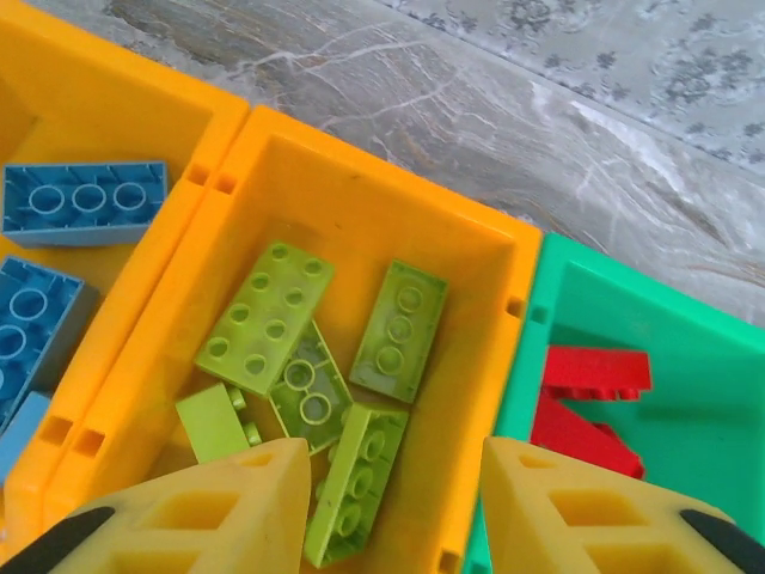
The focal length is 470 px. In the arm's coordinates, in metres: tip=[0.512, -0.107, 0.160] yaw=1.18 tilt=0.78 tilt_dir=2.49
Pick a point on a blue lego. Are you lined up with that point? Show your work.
Blue lego: at (56, 203)
Where the gripper would land if it went straight down: (330, 449)
Offset right in the image ≈ -0.122 m
Offset up in the image ≈ 0.100 m
Image right, in the arm's axes = (cos(yaw), sin(yaw)) = (cos(1.18), sin(1.18)) = (0.381, 0.925)
Image up, in the arm's axes = (-sin(yaw), cos(yaw)) = (-0.925, 0.381)
Move = offset right * image right + offset up * image up = -0.122 * (0.381, 0.925) + 0.100 * (-0.925, 0.381) = (-0.139, -0.075) m
Goal = tip + move = (0.512, -0.107) + (-0.139, -0.075) = (0.373, -0.182) m
Length of the move = sqrt((-0.139)^2 + (-0.075)^2) = 0.158 m
Lined up (within 0.02 m)? 0.158 >= 0.02, so no
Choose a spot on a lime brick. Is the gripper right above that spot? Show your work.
Lime brick: at (248, 349)
Where the gripper would land if it went straight down: (330, 449)
Offset right in the image ≈ -0.035 m
Offset up in the image ≈ 0.038 m
Image right, in the arm's axes = (cos(yaw), sin(yaw)) = (cos(1.18), sin(1.18)) = (0.381, 0.925)
Image up, in the arm's axes = (-sin(yaw), cos(yaw)) = (-0.925, 0.381)
Move = offset right * image right + offset up * image up = -0.035 * (0.381, 0.925) + 0.038 * (-0.925, 0.381) = (-0.048, -0.018) m
Goal = tip + move = (0.512, -0.107) + (-0.048, -0.018) = (0.464, -0.125) m
Length of the move = sqrt((-0.048)^2 + (-0.018)^2) = 0.051 m
Lined up (within 0.02 m)? 0.051 >= 0.02, so no
